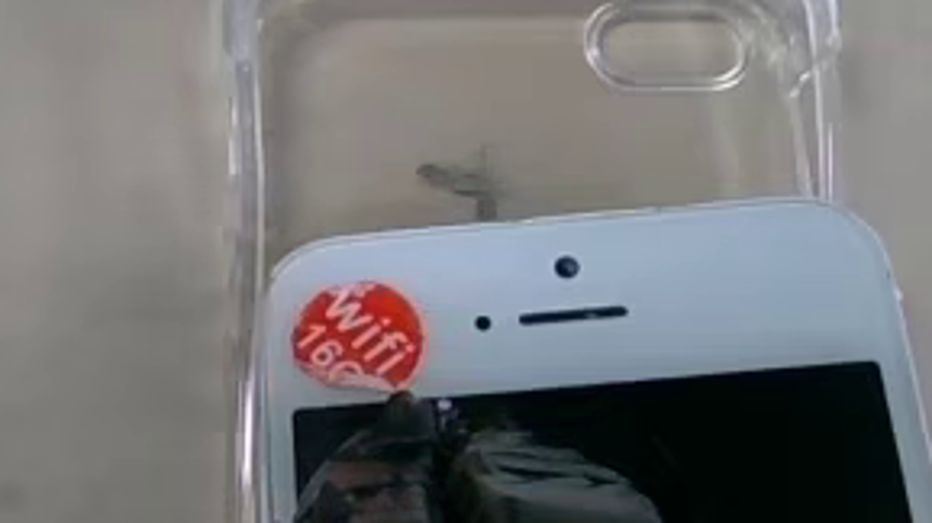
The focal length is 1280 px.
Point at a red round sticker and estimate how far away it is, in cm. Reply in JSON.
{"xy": [359, 334], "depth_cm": 10.6}
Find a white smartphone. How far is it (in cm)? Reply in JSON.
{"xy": [717, 350], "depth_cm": 10.7}
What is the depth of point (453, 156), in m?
0.116
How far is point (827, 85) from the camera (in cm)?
11.7
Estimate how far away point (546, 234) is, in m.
0.108
